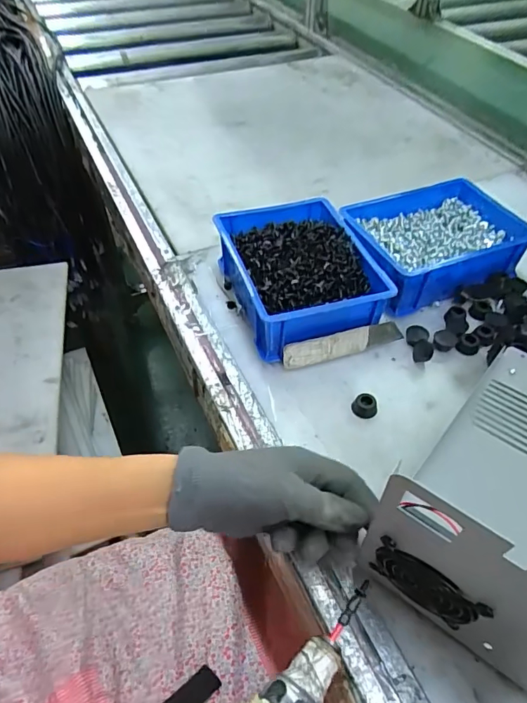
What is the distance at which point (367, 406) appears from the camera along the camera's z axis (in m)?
0.44

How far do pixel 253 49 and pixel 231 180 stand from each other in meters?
0.67

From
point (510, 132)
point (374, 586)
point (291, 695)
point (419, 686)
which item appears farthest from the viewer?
point (510, 132)

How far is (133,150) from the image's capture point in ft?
2.81

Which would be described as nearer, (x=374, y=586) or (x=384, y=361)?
(x=374, y=586)

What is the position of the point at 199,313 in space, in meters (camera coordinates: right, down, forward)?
(-0.073, -0.035, 0.542)

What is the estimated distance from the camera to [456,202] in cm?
63.1

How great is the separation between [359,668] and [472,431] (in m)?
0.21

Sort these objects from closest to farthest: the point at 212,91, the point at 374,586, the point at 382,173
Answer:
the point at 374,586 < the point at 382,173 < the point at 212,91

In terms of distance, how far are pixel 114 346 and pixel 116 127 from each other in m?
0.91

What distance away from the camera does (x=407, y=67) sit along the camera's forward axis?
44.16 inches

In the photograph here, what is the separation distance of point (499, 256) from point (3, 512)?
0.55 metres

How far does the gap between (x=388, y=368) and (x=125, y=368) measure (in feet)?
4.55

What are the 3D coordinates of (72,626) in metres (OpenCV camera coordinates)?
(-0.168, 0.245, 0.377)

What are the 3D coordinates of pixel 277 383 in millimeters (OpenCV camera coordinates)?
(14, 39, 473)

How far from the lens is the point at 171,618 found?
0.42 meters

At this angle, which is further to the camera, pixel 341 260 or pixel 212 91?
pixel 212 91

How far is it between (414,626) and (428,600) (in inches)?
1.99

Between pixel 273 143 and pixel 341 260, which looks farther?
pixel 273 143

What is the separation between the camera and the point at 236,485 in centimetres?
29.9

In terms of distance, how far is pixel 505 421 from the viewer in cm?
40.0

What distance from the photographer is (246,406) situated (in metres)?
0.45

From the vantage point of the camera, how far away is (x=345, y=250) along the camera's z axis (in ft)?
1.69
